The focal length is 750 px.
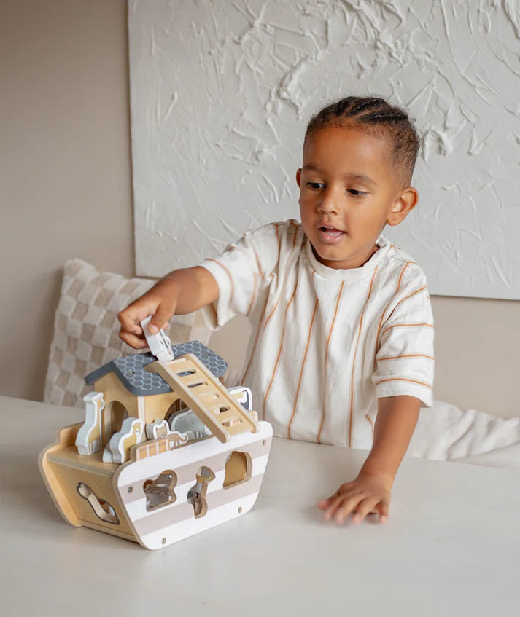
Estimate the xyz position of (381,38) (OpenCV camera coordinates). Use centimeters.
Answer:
(29, -65, 182)

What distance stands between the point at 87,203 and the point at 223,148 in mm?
530

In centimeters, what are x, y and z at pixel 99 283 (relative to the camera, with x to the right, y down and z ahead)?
(-48, -8, 224)

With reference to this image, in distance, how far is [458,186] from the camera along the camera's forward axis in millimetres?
1825

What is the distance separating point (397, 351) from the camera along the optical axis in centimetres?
108

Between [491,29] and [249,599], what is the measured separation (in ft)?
4.87

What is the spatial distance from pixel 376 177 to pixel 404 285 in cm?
18

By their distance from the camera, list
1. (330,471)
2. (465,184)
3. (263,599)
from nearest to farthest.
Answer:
(263,599), (330,471), (465,184)

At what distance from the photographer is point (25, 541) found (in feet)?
2.48

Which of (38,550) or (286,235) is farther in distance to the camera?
(286,235)

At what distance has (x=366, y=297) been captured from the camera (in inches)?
47.1

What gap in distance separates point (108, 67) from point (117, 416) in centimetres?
169

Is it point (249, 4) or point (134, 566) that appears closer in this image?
point (134, 566)

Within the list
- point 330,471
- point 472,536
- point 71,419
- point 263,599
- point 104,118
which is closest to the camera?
point 263,599

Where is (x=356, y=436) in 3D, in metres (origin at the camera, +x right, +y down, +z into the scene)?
(0.16, 0.21, 1.21)

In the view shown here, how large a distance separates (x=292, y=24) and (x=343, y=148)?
988mm

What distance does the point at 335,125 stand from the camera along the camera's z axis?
1085 mm

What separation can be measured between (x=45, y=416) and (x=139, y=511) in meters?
0.49

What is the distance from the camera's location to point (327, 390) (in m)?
1.20

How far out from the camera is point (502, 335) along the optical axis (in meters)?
1.88

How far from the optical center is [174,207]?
219cm

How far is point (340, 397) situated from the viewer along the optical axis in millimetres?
1190

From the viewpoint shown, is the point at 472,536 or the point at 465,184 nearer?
the point at 472,536
